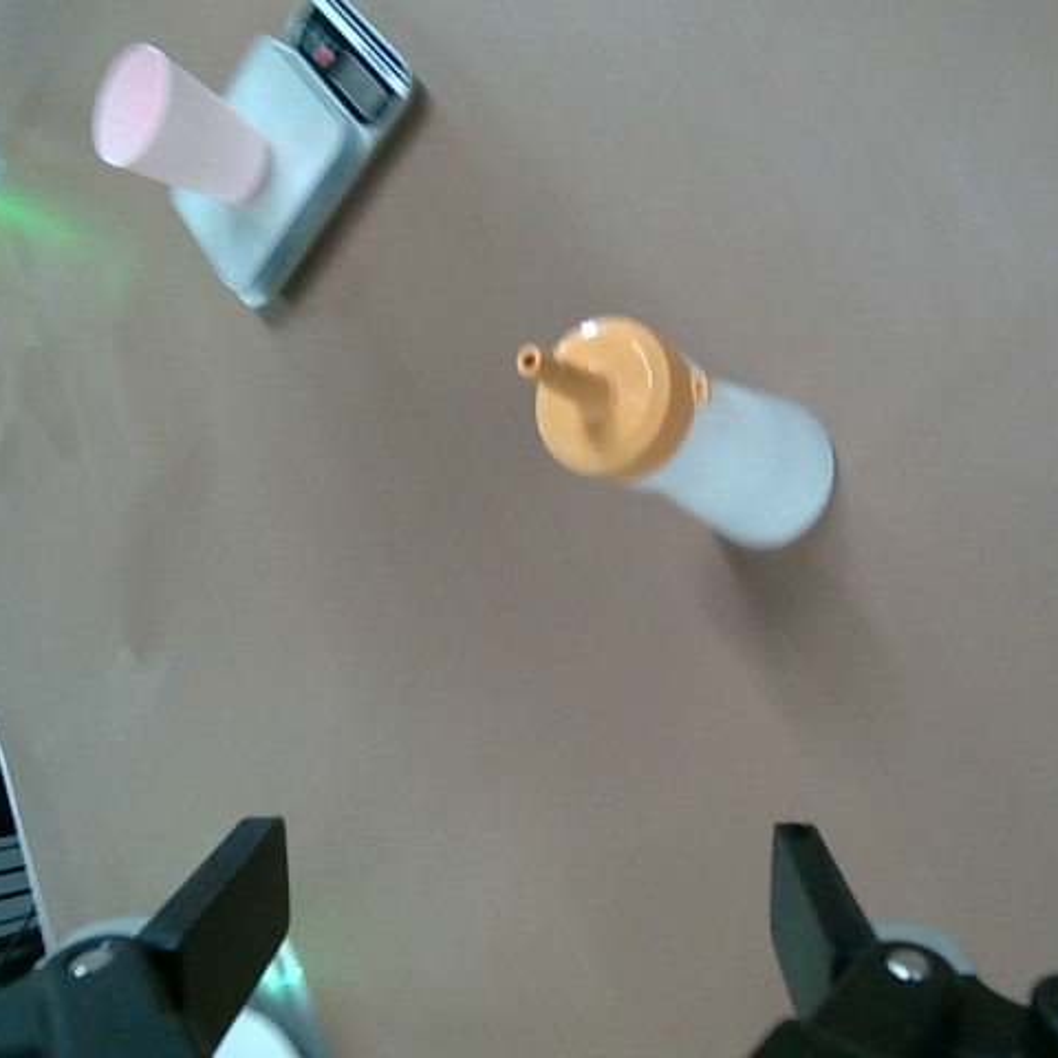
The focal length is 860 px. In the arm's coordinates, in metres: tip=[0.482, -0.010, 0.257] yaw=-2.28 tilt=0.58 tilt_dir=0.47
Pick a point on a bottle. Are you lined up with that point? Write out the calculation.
Bottle: at (629, 413)
Going straight down, the gripper lands at: (863, 708)
Error right in the image ≈ -0.033 m
Error up in the image ≈ 0.109 m
Image right, in the arm's axes = (cos(yaw), sin(yaw)) = (cos(-2.28), sin(-2.28)) = (-0.651, -0.759)
Image up, in the arm's axes = (-sin(yaw), cos(yaw)) = (0.759, -0.651)
Move = error right × image right + error up × image up = -0.033 × (-0.651, -0.759) + 0.109 × (0.759, -0.651) = (0.104, -0.046) m
New position = tip + move = (0.482, -0.010) + (0.104, -0.046) = (0.586, -0.056) m
Length of the move = √(0.104² + (-0.046)²) = 0.114 m
Lined up (within 0.02 m)? 0.114 ≥ 0.02, so no
